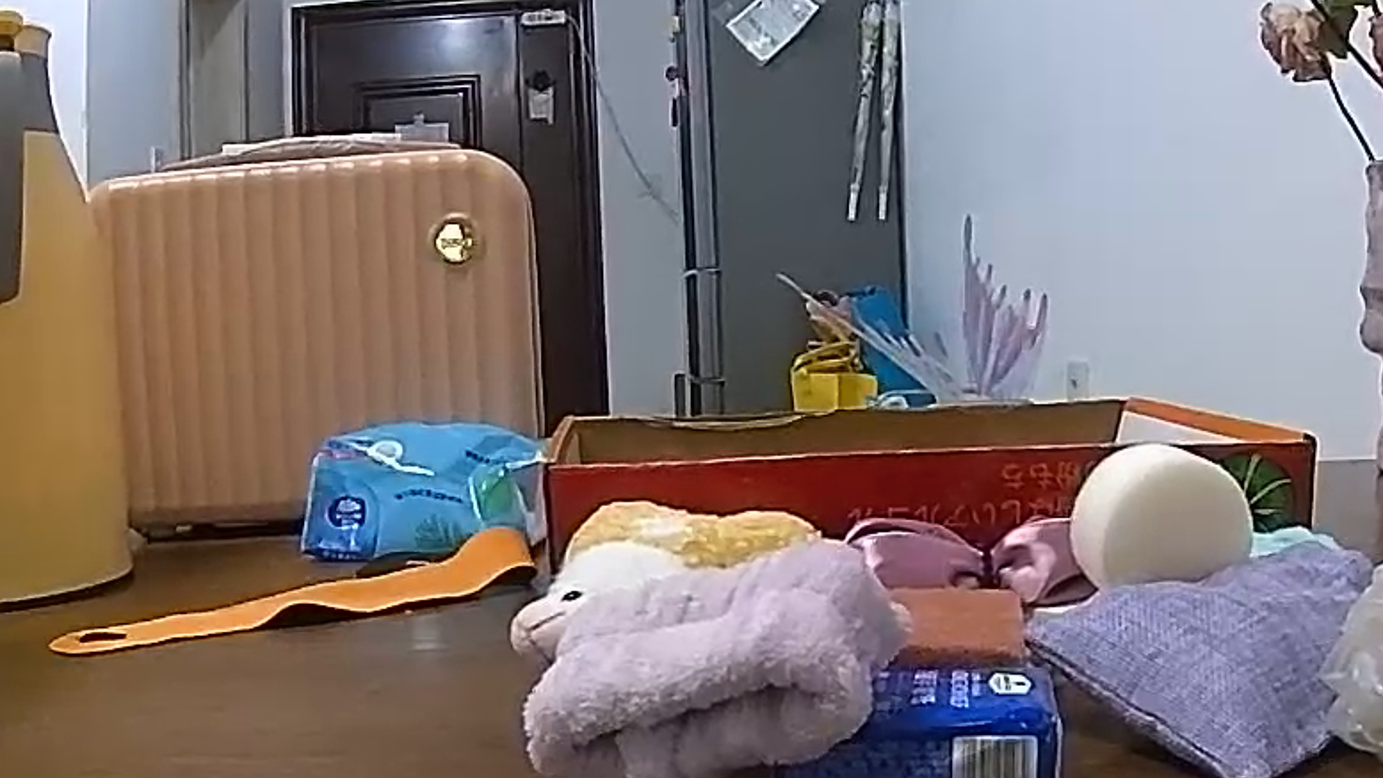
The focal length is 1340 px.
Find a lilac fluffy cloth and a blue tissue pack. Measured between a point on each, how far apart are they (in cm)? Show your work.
Lilac fluffy cloth: at (707, 684), depth ≈ 32.3 cm
Blue tissue pack: at (930, 755), depth ≈ 33.2 cm
Difference across the image ≈ 6.0 cm
Depth difference = 33.2 - 32.3 = 0.9 cm
Total distance = √(difference across the image² + depth difference²) = √(6.0² + 0.9²) = 6.1 cm
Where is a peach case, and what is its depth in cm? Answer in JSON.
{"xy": [324, 337], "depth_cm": 80.1}
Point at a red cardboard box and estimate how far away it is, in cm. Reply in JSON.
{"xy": [930, 456], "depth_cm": 51.8}
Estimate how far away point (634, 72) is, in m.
4.898
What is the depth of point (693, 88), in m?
3.311
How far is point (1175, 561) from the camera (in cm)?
43.3
